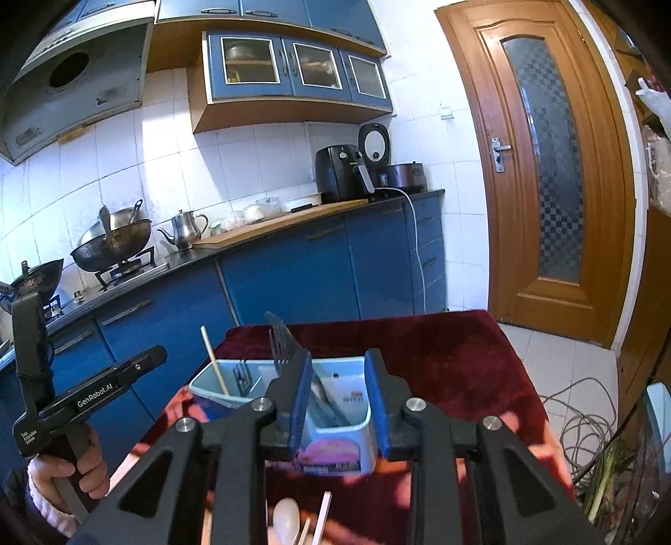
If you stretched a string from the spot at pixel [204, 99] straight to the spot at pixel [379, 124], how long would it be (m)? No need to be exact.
About 1.00 metres, straight-line.
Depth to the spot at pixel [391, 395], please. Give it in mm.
The camera is 86 millimetres from the spot at pixel [391, 395].
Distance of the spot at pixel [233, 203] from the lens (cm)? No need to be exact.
It's about 111 centimetres away.
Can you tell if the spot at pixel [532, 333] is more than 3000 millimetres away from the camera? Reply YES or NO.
NO.
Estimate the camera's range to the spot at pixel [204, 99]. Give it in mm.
I'd say 676 millimetres.
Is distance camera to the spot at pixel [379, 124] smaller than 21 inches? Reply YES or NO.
NO.
